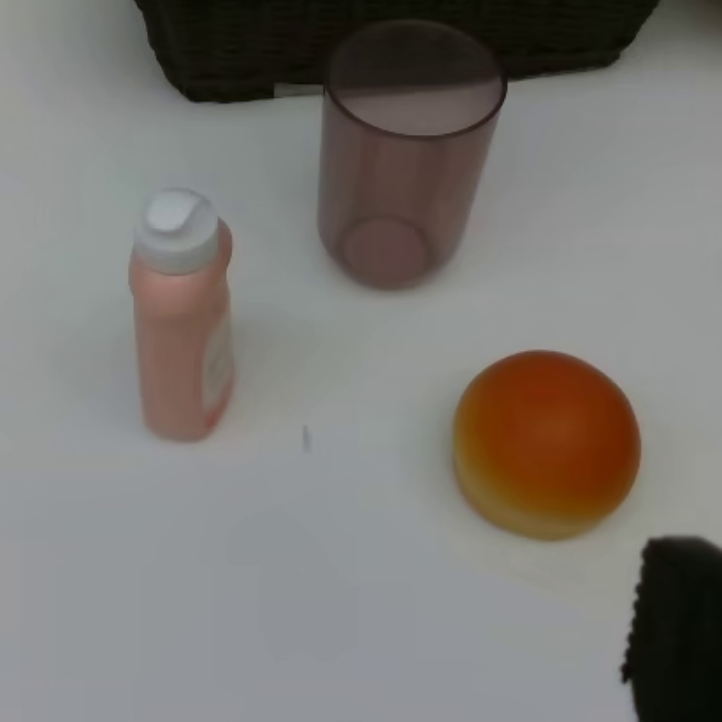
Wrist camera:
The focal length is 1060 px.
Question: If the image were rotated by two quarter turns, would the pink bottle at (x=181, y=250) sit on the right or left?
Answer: Right.

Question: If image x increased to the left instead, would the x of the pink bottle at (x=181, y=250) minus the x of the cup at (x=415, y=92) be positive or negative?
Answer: Positive.

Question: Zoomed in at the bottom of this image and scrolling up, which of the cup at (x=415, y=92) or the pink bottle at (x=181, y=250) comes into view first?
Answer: The pink bottle.

